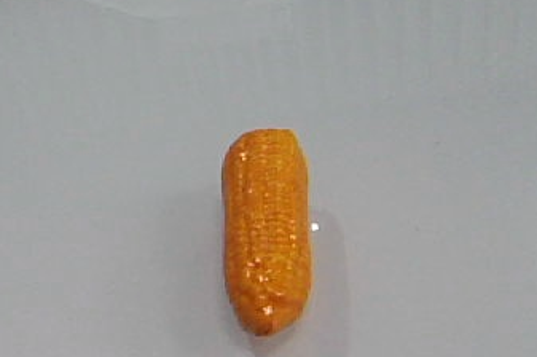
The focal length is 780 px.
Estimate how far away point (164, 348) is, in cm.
35.1
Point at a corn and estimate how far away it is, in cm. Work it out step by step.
Location: (266, 249)
Opposite edges: (225, 233), (308, 231)
Size in the image = √((308 - 225)² + (233 - 231)²) = 83 px
Real size ≈ 3.7 cm
Depth = focal length · real size / size in the image = 780 · 3.7 / 83 = 34.8 cm
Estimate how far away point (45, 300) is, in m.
0.394
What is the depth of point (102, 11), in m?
0.749
